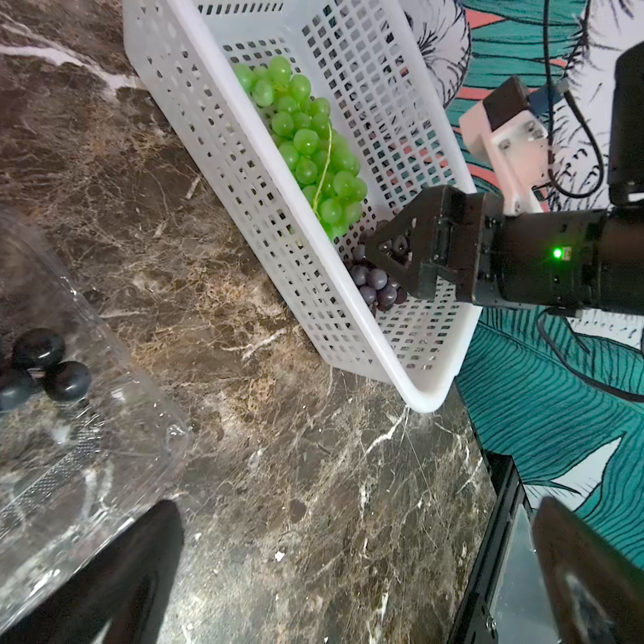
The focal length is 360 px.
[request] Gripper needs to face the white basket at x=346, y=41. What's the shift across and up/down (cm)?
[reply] Shift 0.6 cm left and 15.3 cm up.
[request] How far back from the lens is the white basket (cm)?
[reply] Close to 36.9 cm.
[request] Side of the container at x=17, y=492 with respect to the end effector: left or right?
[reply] From what I can see, left.
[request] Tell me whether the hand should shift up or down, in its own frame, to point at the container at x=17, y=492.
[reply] You'd move down.
